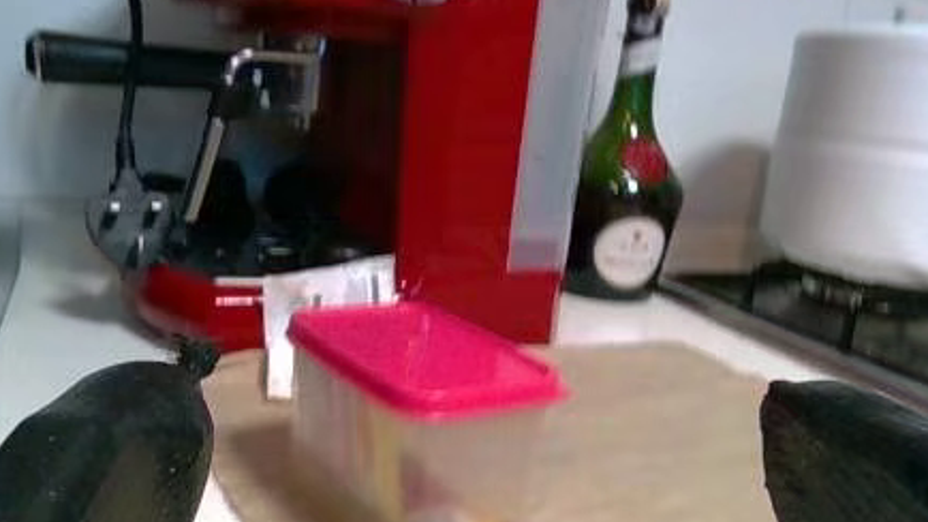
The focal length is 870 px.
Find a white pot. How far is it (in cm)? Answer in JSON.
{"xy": [918, 170], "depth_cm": 57.8}
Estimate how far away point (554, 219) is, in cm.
51.0
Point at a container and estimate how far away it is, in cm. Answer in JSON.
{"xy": [420, 409], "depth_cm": 25.3}
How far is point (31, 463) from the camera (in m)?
0.071
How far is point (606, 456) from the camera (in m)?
0.378
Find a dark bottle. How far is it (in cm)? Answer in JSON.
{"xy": [629, 197], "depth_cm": 64.0}
